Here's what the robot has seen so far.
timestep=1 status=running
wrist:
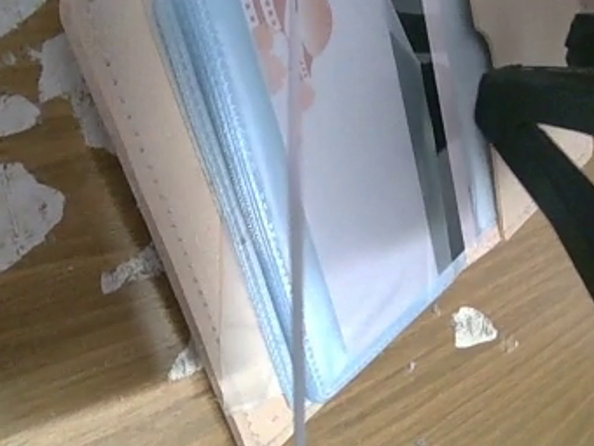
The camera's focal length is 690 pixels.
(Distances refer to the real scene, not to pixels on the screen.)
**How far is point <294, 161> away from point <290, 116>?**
0.8 cm

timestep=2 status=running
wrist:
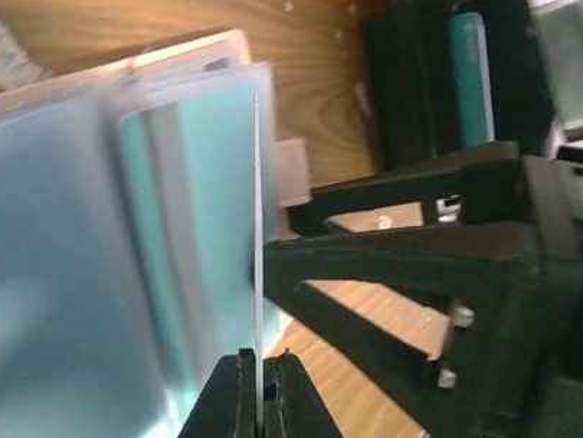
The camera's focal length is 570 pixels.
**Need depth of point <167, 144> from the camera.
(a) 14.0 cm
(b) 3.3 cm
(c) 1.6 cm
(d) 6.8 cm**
(a) 14.0 cm

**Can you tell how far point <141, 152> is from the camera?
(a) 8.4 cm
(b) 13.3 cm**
(b) 13.3 cm

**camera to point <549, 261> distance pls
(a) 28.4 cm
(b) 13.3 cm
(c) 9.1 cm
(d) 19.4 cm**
(b) 13.3 cm

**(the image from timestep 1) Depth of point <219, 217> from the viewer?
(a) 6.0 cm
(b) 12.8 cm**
(b) 12.8 cm

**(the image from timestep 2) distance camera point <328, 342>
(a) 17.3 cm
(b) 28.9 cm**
(a) 17.3 cm

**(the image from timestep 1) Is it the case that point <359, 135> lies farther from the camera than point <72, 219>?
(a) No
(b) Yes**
(b) Yes

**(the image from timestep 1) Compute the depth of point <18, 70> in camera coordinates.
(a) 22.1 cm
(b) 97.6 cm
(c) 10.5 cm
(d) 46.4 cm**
(c) 10.5 cm

